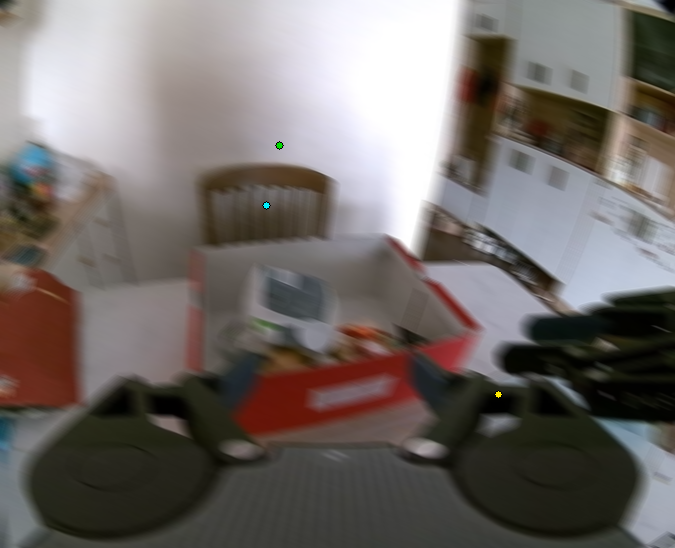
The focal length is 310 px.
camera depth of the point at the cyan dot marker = 112.4 cm
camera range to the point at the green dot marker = 102.3 cm
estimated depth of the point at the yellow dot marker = 8.5 cm
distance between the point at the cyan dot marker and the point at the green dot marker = 22.9 cm
